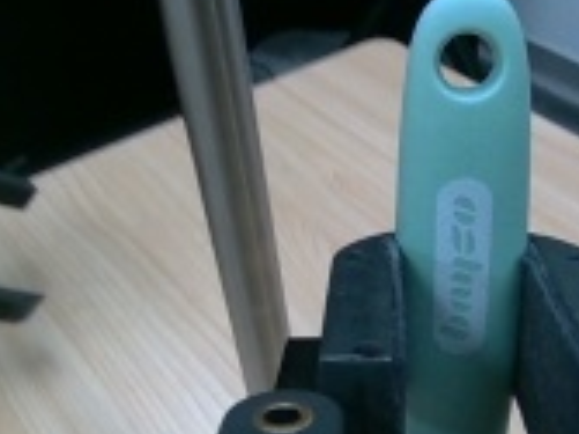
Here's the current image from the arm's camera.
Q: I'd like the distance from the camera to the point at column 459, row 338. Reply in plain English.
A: The point at column 459, row 338 is at a depth of 10.2 centimeters.
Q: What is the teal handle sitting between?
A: two black gripper fingers
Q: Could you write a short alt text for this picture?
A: A robot gripper holds a teal handle with a hole at its end, with a metal pole and a light wood-grain surface behind it.
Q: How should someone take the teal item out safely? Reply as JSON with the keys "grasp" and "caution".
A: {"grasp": "Hold the exposed upper part of the handle, near the hole", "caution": "Open the gripper before pulling it free, and keep fingers clear of the jaws"}
